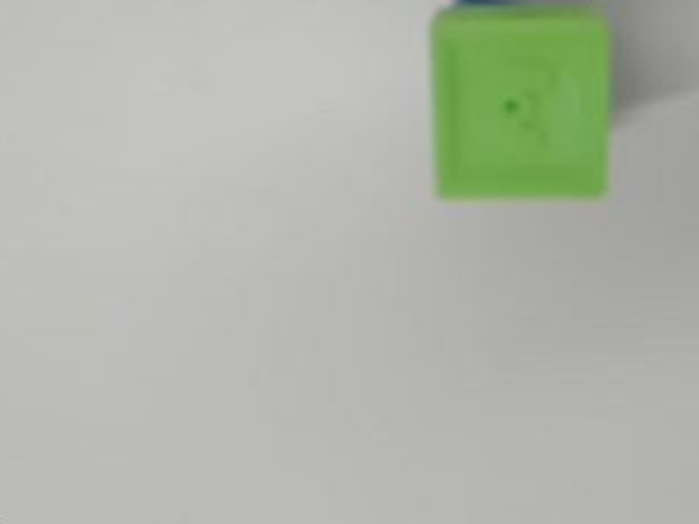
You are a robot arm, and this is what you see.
Prompt: What distance separates point (622, 470) from the camera? I need it in inches.
Response: ~19.4 inches.

Prompt: Estimate depth: point (465, 213). I need it in inches.
Response: ~18.5 inches.

Prompt: How far does point (240, 181) lie from the point of view of this shot? I need it in inches.
Response: ~18.9 inches.

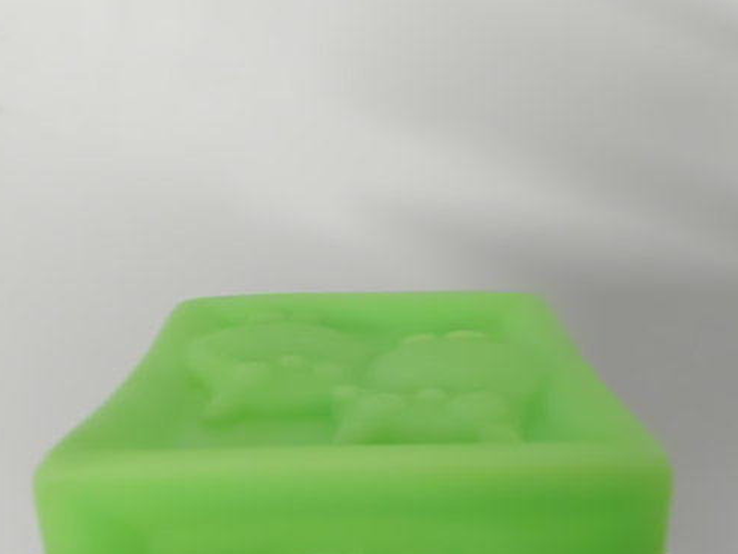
Prompt: What distance separates point (513, 275) from the camera? I need it in inches.
Response: ~9.1 inches.

Prompt: Estimate depth: point (86, 42). I need it in inches.
Response: ~8.4 inches.

Prompt: How far does point (663, 126) lie from the point of view of this shot? I need it in inches.
Response: ~8.6 inches.

